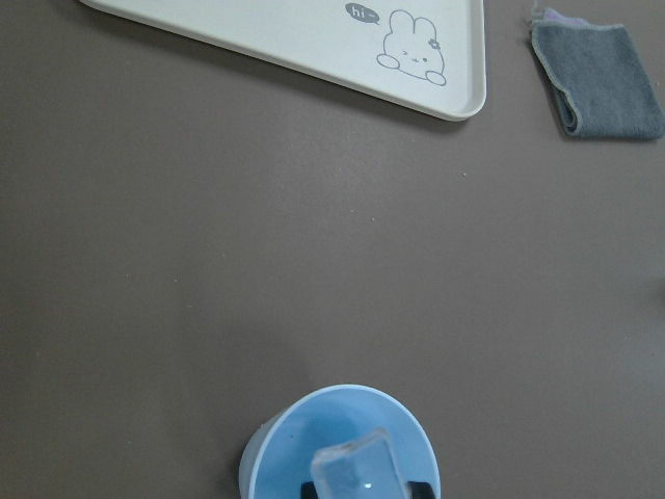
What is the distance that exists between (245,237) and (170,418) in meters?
0.106

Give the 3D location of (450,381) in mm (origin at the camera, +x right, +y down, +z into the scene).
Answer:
(73, 81, 302)

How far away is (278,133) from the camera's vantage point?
0.315 metres

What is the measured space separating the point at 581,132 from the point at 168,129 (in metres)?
0.331

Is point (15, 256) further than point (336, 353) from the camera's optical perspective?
No

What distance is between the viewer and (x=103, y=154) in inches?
10.68

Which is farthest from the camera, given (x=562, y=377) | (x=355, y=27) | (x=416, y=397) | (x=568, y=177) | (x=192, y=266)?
(x=568, y=177)

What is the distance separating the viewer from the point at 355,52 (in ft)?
1.172

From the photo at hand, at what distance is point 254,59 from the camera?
1.070 feet

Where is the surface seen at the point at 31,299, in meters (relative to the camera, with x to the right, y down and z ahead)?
(-0.148, 0.023, 0.237)

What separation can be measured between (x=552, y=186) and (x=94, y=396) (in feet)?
1.154

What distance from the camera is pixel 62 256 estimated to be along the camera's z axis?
248 millimetres

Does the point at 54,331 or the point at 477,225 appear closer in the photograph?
the point at 54,331

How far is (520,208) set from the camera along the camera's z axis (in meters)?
0.368

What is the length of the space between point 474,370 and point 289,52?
0.813ft

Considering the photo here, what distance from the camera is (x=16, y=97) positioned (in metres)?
0.264

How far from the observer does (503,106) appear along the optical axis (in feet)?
1.302
